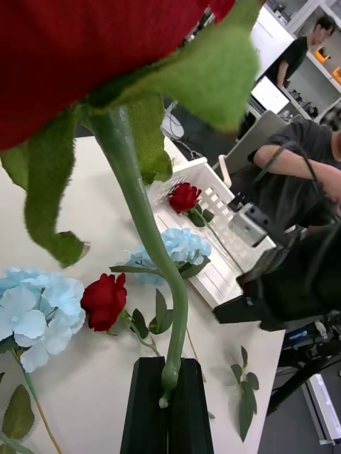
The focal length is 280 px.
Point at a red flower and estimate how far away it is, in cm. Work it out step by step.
Pixel: (104, 300)
Opposite edges: (102, 274), (104, 330)
Size in pixels = sqrt((104 - 102)^2 + (330 - 274)^2) = 56 px
Real size ≈ 8.4 cm
Depth = focal length * real size / size in pixels = 280 * 8.4 / 56 = 42.0 cm
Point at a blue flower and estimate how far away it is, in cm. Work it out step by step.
Pixel: (17, 311)
Opposite edges: (23, 286), (23, 334)
Size in pixels = 334 - 286 = 48 px
Real size ≈ 4.7 cm
Depth = focal length * real size / size in pixels = 280 * 4.7 / 48 = 27.4 cm
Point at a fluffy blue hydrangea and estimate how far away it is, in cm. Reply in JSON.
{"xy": [179, 246], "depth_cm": 48.4}
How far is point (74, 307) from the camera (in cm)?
32.5
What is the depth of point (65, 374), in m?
0.370
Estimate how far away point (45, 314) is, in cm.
30.1
